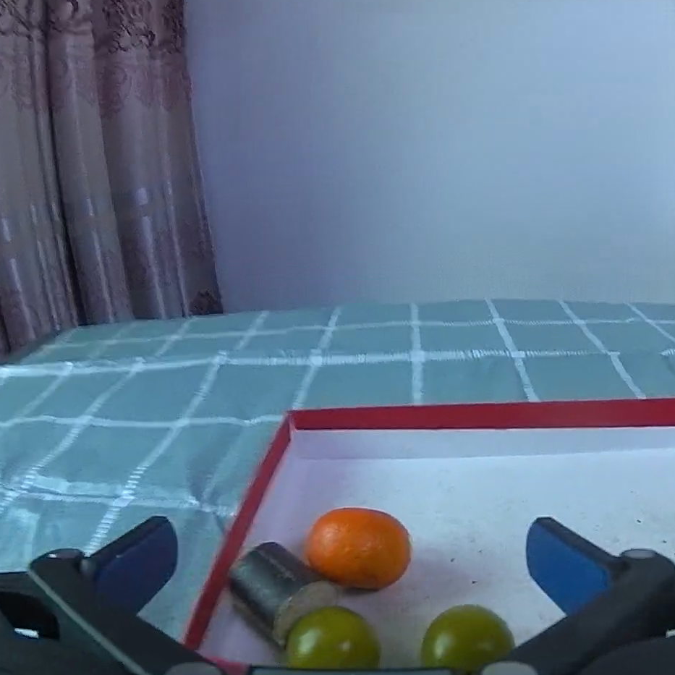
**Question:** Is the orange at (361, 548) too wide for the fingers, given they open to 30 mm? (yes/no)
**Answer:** yes

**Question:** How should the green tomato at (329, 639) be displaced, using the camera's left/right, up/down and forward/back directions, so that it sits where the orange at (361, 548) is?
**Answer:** right 12 mm, up 23 mm, forward 38 mm

